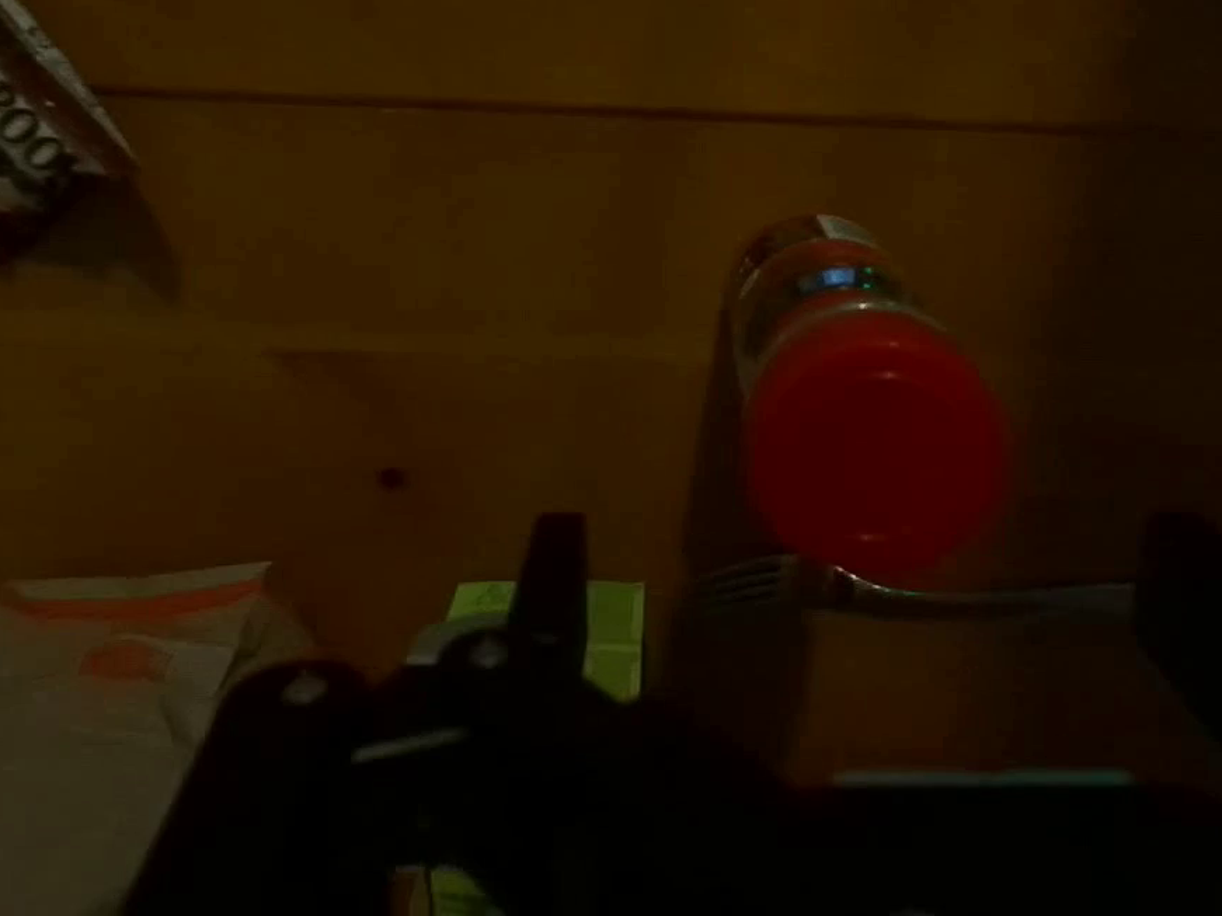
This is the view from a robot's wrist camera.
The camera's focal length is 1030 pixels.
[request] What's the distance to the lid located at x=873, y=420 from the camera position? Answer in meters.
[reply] 0.20 m, roughly.
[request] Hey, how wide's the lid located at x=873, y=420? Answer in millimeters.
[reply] About 51 mm.
